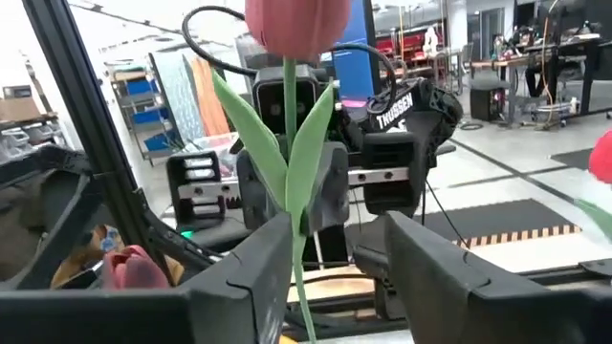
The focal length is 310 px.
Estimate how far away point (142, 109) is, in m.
4.894
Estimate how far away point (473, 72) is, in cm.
492.2
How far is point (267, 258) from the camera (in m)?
0.071
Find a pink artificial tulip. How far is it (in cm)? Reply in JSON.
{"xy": [296, 27], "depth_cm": 10.2}
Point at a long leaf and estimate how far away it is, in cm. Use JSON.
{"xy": [255, 135], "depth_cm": 13.3}
